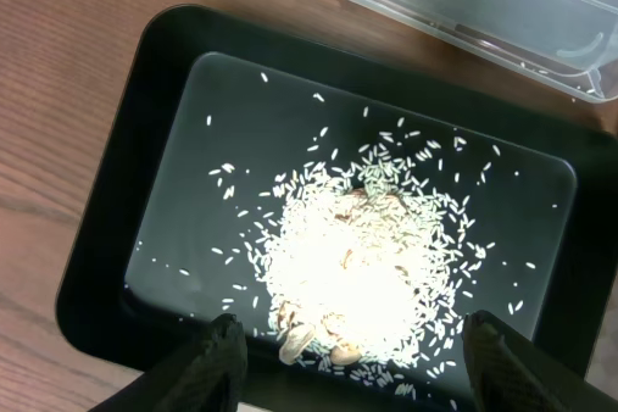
The approach depth from the fingertips to the black tray at x=551, y=204 is about one hundred forty-three millimetres.
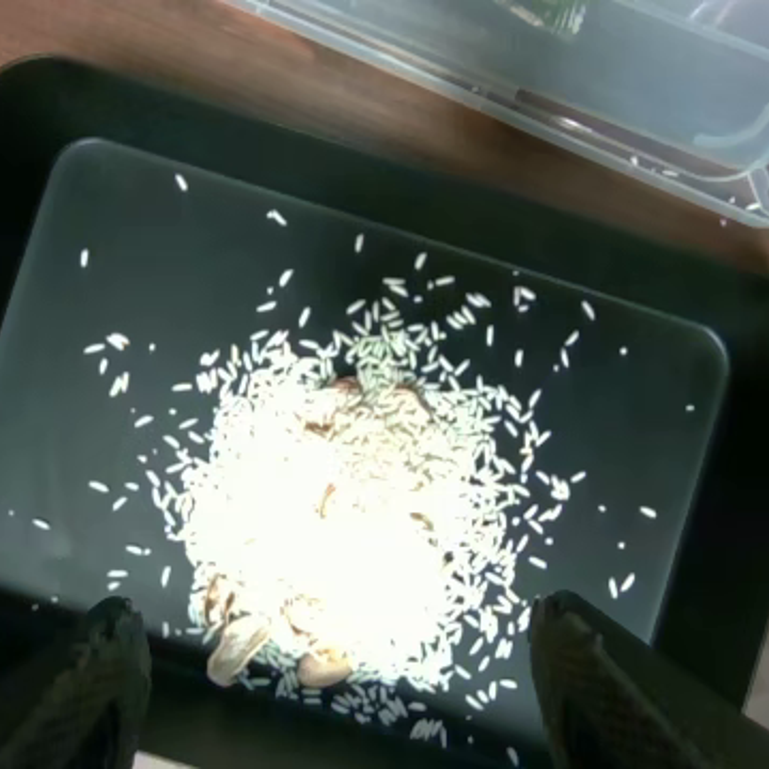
The approach depth from the fingertips to the black tray at x=684, y=417 is about one hundred forty-one millimetres.
